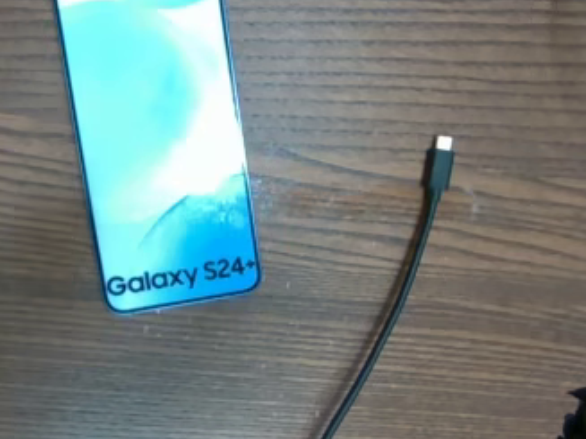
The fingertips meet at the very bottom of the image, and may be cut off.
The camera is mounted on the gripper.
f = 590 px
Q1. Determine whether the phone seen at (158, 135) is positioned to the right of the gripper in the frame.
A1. no

